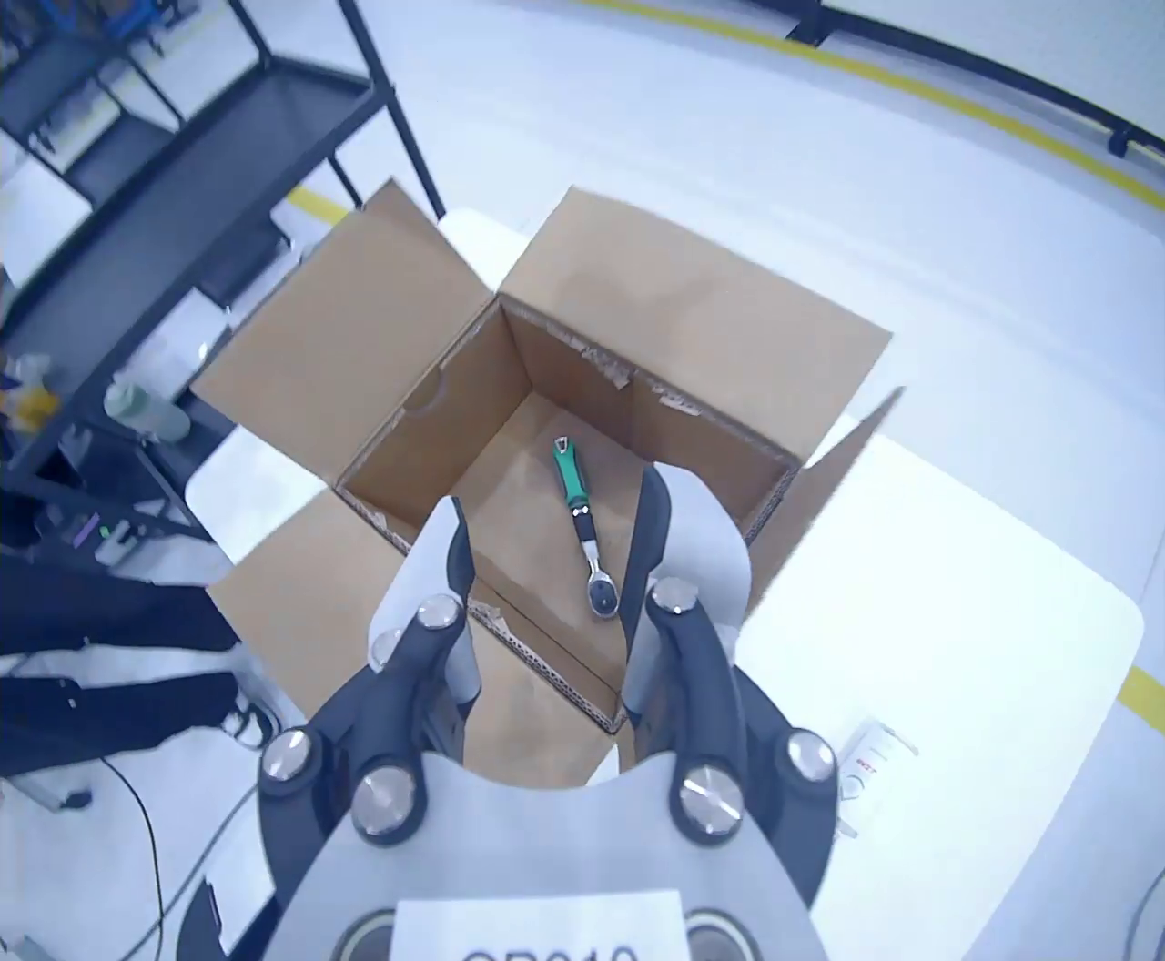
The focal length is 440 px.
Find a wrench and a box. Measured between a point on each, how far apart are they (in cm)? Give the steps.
Wrench: pixel (584, 520), depth: about 46.4 cm
Box: pixel (691, 300), depth: about 36.2 cm
Offset in the image plane: about 21.3 cm
Depth offset = 46.4 - 36.2 = 10.2 cm
Straight-line distance = sqrt(offset in the image plane^2 + depth offset^2) = sqrt(21.3^2 + 10.2^2) = 23.6 cm
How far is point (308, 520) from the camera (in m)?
0.35
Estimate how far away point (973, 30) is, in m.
1.42
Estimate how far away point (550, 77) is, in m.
1.97
